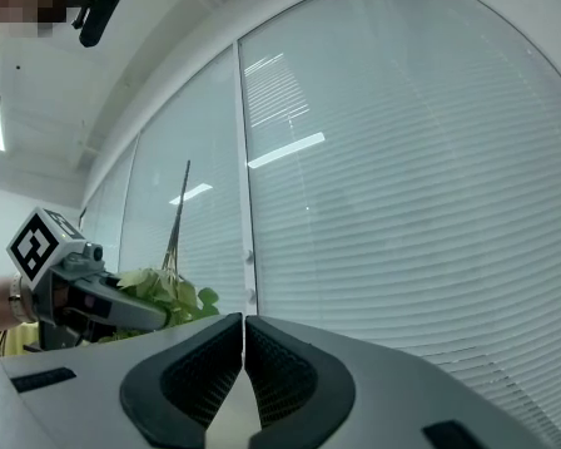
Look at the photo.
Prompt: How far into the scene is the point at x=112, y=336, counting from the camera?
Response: I'd say 5.2 inches.

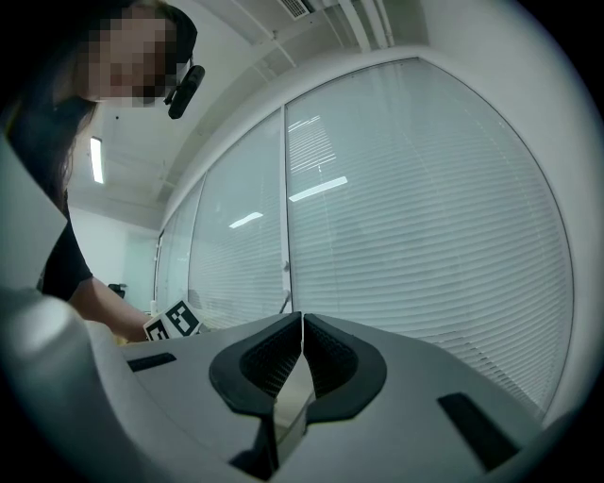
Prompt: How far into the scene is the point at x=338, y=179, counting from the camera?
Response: I'd say 19.3 inches.

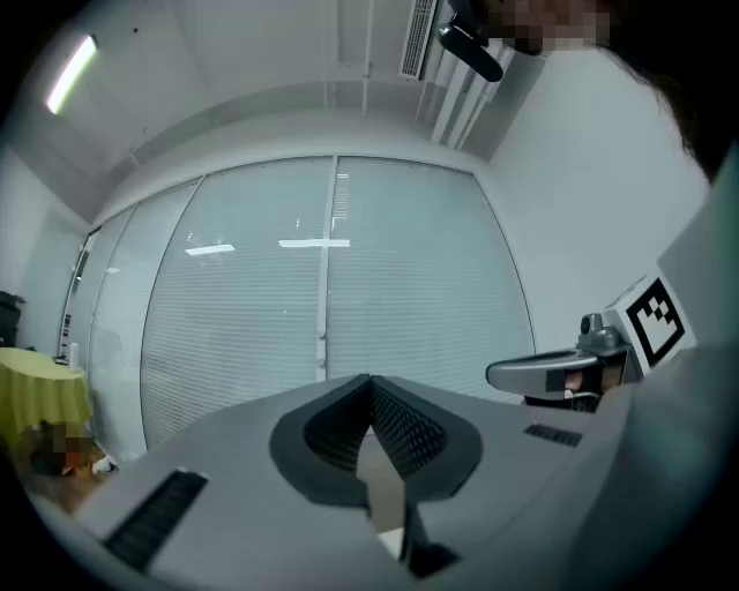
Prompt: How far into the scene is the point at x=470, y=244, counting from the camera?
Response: I'd say 34.9 inches.

